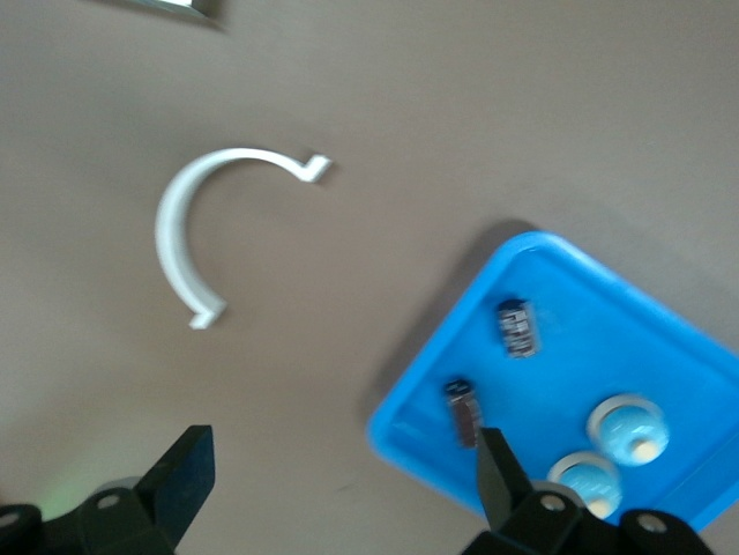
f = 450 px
Quick check: fingertips to the tray seen at [601, 348], along the approach axis, how far?
Answer: 0.251 m
Which way, and how far, should the hand shift sideways to be centered on the tray seen at [601, 348]?
Answer: 0.223 m right
